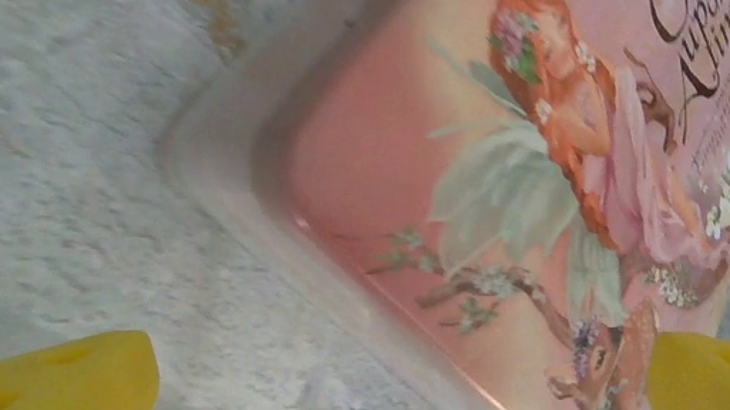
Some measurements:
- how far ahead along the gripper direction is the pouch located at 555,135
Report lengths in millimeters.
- 60 millimeters ahead.
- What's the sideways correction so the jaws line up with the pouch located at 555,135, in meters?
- Close to 0.039 meters to the right.
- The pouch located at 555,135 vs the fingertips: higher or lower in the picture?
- The pouch located at 555,135 is higher in the picture.
